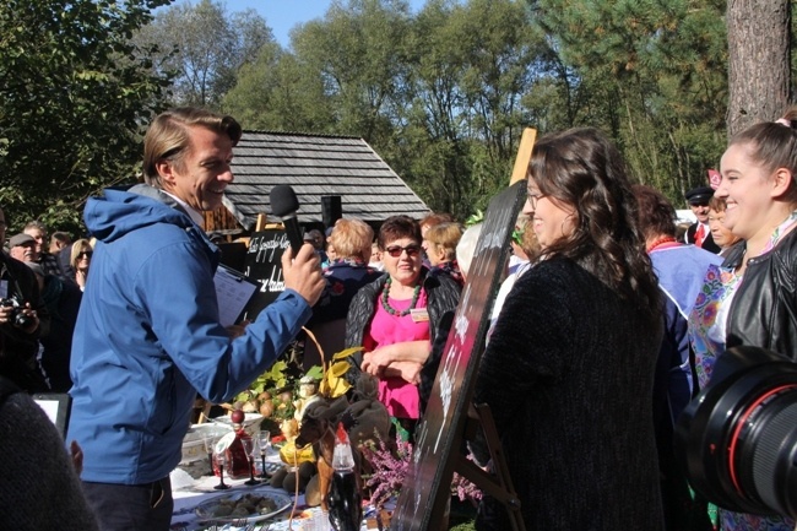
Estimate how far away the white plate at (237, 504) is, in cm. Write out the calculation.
Endpoints: (195, 511), (292, 503)
Real span ≈ 37.1 cm
Apparent span = √((292 − 195)² + (511 − 503)²) = 97 px
Focal length ≈ 800 px
Distance = focal length × real span ÷ apparent span = 800 × 37.1 ÷ 97 = 306.0 cm
